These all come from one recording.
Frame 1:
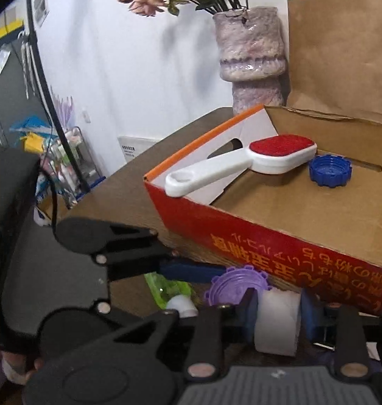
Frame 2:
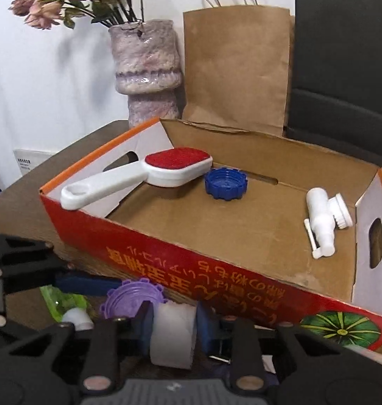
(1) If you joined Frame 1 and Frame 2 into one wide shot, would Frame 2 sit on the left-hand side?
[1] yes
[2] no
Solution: 2
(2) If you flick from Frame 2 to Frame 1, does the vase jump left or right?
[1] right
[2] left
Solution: 1
